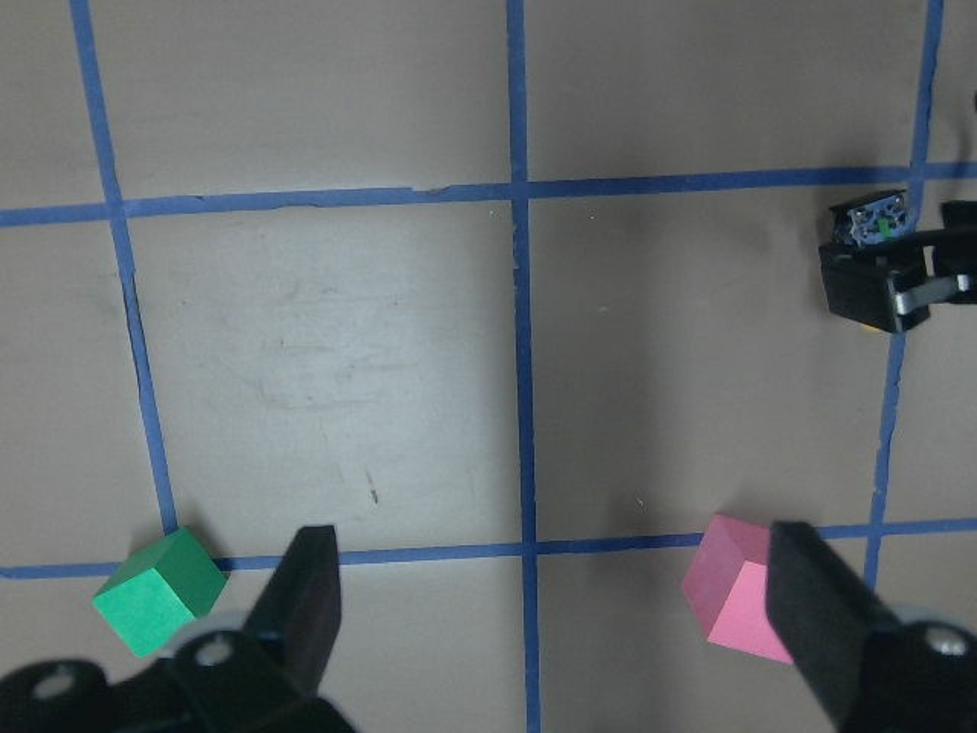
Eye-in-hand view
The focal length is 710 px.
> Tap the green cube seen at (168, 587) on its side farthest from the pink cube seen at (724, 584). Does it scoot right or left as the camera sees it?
right
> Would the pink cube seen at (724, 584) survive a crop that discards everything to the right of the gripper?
no
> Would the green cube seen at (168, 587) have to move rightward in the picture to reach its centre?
yes
